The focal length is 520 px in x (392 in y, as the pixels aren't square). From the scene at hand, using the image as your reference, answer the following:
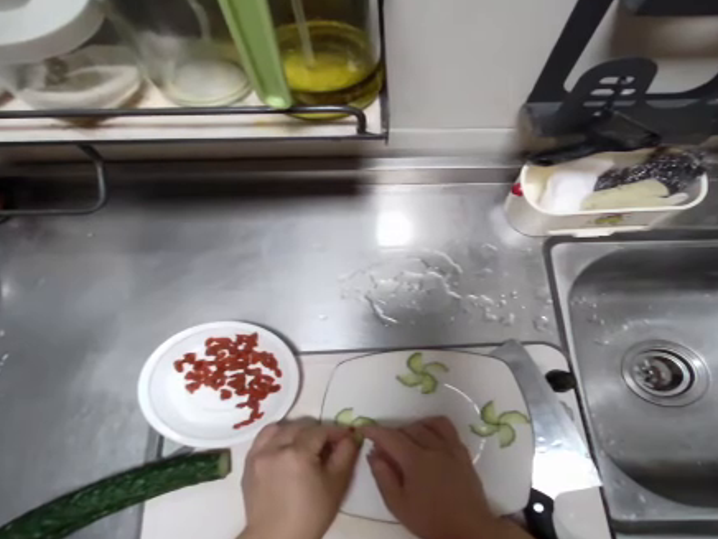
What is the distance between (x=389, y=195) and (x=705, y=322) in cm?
50.1

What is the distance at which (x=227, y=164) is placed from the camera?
0.59 m

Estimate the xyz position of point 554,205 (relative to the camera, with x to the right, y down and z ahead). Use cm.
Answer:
(19.9, -8.7, 52.5)

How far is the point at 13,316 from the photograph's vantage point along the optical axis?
1.864 feet

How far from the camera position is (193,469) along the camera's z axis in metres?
0.45

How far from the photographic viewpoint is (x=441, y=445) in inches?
16.44

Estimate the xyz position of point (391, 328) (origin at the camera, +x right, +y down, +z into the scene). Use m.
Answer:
(0.034, 0.078, 0.535)

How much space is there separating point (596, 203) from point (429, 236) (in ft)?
0.57

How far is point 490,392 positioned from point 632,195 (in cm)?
27.9

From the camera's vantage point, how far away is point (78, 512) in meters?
0.44

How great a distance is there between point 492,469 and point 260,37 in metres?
0.46

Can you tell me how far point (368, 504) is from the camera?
45.7 cm

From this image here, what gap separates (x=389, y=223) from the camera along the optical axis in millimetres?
589

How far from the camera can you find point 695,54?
397 mm

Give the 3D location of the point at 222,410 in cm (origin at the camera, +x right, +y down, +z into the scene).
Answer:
(-12.5, 17.0, 49.0)

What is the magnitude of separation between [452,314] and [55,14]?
43.5 cm

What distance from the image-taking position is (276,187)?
0.61 m

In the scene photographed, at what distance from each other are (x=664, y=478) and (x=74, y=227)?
0.80 metres
